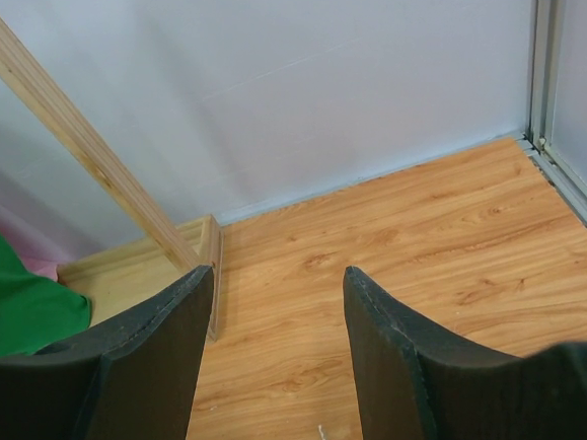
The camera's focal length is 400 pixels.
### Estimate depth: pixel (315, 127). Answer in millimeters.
about 664 millimeters

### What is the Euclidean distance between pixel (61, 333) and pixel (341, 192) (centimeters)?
about 54.8 centimeters

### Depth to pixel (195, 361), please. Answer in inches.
about 4.8 inches

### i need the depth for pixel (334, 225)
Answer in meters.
about 0.665 meters

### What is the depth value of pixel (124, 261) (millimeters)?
about 777 millimeters

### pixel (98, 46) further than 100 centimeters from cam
no

